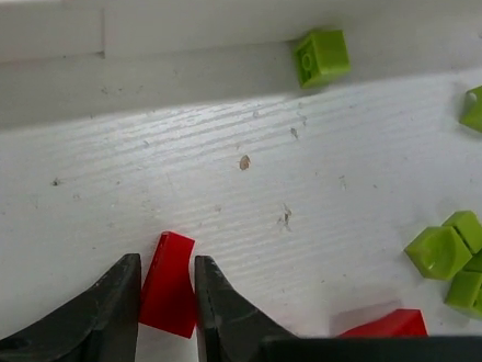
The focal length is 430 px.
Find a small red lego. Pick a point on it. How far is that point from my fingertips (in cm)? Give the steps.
Where the fingertips would meet: pixel (174, 264), depth: about 14.9 cm
Small red lego: pixel (168, 300), depth: about 14.5 cm
Ahead = object depth - fingertip depth = 14.5 - 14.9 = -0.4 cm
Right of the fingertips: about -0.2 cm
Down from the fingertips: about 1.2 cm
Straight-line distance = sqrt(ahead^2 + right^2 + down^2) = sqrt((-0.4)^2 + (-0.2)^2 + 1.2^2) = 1.3 cm
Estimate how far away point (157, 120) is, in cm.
15.9
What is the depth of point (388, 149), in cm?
17.9
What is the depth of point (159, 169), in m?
0.158
